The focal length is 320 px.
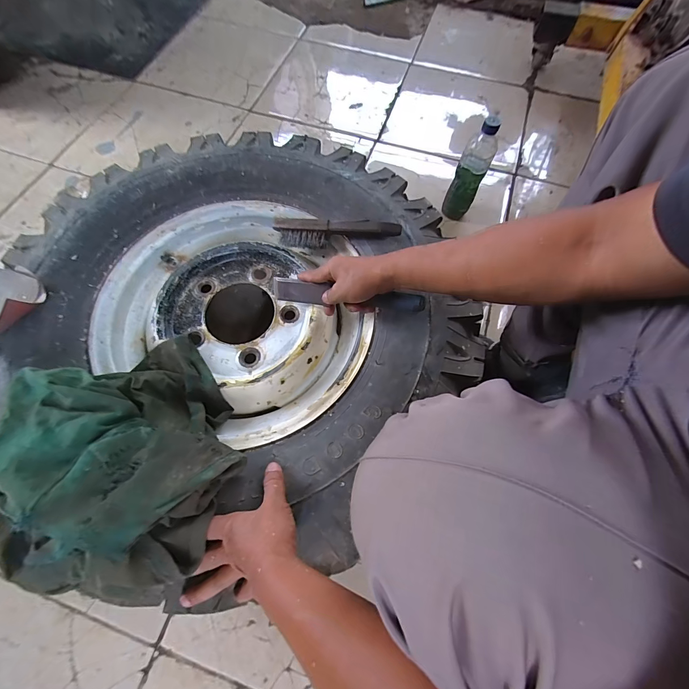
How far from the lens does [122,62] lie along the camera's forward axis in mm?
1007

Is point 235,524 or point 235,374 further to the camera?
point 235,374

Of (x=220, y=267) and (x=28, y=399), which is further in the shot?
(x=220, y=267)

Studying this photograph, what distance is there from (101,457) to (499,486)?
381 mm

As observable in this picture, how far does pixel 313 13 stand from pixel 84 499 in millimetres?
1566

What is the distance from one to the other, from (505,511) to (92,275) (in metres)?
0.633

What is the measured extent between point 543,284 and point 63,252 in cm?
67.1

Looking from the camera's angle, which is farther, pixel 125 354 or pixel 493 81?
pixel 493 81

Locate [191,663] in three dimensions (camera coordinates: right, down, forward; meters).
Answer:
(-0.231, 0.483, 0.479)

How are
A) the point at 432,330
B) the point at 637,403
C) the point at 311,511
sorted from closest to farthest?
the point at 637,403 → the point at 311,511 → the point at 432,330

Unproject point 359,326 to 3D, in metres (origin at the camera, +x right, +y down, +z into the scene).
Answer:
(0.024, -0.029, 0.512)

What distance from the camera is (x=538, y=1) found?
1112mm

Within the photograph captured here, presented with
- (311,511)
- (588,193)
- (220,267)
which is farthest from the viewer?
(220,267)

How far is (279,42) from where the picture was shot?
112.5cm

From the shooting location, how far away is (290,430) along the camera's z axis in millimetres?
438

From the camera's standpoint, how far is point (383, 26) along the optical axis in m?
1.093

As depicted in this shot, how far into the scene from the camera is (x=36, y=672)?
1.537 ft

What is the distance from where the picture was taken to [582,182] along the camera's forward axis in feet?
1.077

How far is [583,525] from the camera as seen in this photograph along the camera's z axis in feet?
0.414

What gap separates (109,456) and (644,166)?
1.903 feet

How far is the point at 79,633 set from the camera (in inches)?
19.29

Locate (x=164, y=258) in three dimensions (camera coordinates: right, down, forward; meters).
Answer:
(-0.325, -0.156, 0.570)

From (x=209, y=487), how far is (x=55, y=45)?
157.0 centimetres
